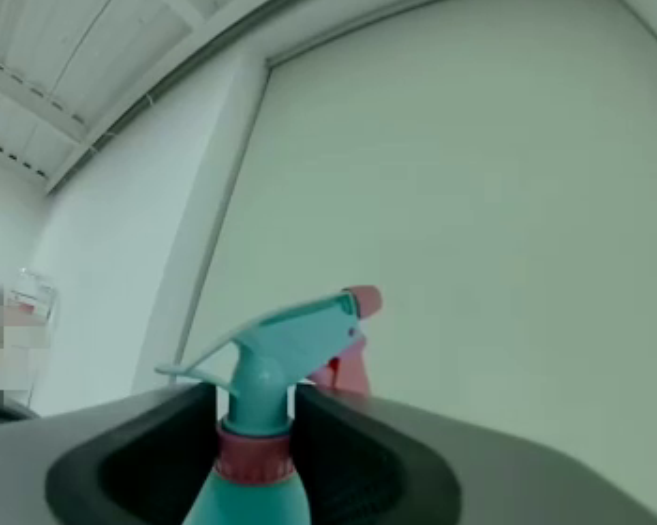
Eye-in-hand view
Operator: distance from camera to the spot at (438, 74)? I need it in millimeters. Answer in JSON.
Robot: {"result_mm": 778}
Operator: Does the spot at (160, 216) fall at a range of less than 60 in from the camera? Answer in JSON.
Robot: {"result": true}
